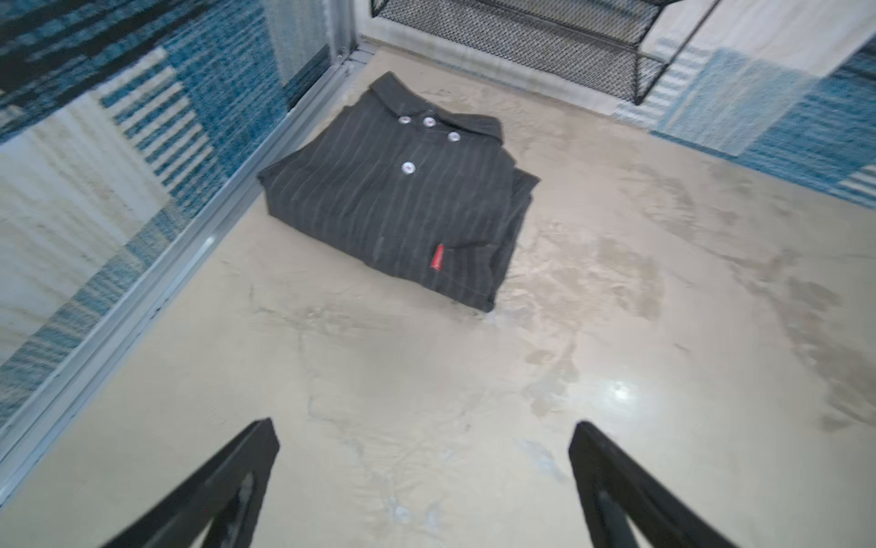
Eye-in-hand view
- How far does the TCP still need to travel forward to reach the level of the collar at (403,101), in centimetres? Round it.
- 33 cm
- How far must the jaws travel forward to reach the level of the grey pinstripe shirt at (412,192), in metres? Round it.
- 0.23 m
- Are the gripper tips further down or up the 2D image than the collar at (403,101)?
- down
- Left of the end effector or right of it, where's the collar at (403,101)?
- left
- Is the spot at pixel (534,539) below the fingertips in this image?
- yes
